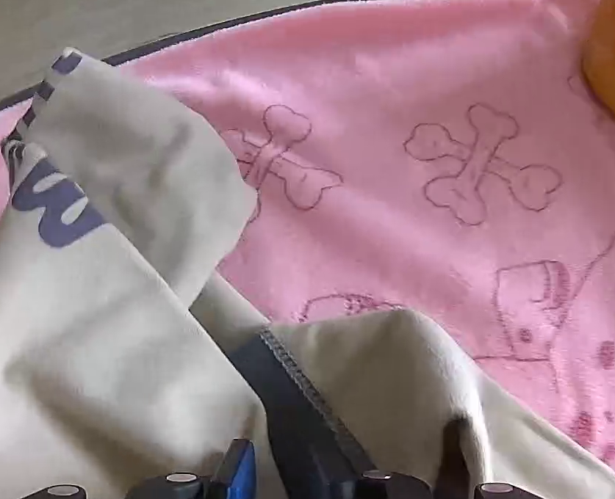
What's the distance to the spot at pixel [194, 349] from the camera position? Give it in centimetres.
Approximately 15.9 centimetres

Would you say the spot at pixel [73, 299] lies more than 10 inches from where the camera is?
No

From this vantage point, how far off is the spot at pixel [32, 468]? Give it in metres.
Approximately 0.143 metres

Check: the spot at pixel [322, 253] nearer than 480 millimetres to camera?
Yes

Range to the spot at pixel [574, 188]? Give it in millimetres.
Approximately 227 millimetres

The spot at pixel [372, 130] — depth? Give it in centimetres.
Approximately 25.7 centimetres

